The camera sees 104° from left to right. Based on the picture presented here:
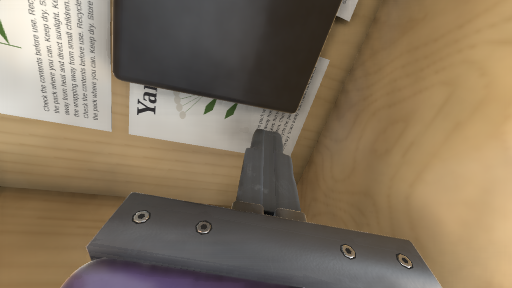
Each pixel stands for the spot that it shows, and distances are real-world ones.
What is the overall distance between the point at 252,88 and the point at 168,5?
0.214 ft

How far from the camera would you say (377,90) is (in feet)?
0.48

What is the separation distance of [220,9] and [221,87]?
0.04 metres

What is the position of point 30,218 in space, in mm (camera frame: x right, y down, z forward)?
(-173, 57, 156)

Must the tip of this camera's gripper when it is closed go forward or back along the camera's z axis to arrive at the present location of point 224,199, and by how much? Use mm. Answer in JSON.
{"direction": "forward", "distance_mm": 68}

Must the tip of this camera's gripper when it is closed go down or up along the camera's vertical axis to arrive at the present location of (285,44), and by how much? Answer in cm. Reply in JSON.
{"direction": "up", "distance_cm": 6.8}

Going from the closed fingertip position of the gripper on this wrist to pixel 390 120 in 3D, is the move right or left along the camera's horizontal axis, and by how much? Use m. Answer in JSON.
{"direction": "right", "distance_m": 0.081}

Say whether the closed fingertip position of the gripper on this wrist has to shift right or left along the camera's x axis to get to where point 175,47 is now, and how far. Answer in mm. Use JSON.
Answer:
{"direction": "left", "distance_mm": 51}

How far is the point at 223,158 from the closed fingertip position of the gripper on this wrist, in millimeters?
59

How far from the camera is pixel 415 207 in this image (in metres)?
0.11

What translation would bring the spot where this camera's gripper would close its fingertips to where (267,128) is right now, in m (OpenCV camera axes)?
(0.004, -0.016, 0.036)

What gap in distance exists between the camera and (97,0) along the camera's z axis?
0.13 m

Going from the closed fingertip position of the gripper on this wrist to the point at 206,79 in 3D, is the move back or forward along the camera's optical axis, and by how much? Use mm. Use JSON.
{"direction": "back", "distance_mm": 26}

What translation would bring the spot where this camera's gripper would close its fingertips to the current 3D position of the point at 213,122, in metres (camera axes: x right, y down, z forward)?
(-0.044, -0.021, 0.024)

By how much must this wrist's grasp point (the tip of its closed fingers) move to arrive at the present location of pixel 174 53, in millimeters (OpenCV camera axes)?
(-52, -53, -39)

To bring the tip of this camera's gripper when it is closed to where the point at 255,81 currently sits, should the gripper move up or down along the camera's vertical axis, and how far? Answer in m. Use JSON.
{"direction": "up", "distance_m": 0.045}

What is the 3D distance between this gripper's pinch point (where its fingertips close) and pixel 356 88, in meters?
0.09

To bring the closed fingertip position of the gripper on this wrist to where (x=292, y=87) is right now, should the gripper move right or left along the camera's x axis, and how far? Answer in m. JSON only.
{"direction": "right", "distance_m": 0.021}

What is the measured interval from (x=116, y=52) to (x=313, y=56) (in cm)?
12.2

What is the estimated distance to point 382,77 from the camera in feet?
0.47
